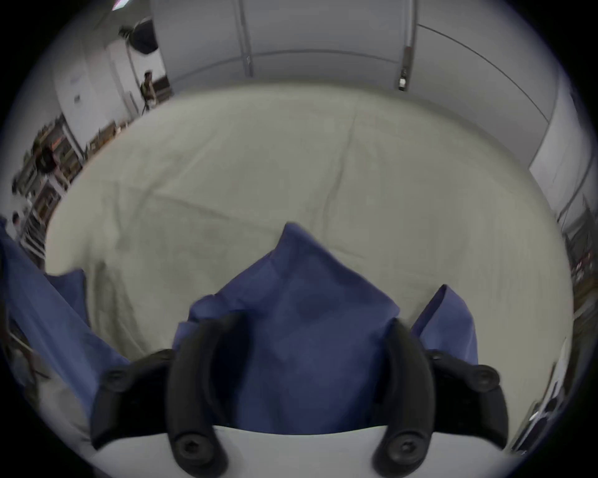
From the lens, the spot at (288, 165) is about 0.164 m away.
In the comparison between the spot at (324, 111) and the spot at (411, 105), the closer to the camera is the spot at (324, 111).
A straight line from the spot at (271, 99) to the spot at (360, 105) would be 0.153 m long.
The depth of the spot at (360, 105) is 0.227 m.
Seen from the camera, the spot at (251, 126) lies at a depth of 0.192 m.
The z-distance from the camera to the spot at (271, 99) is 0.246 m.
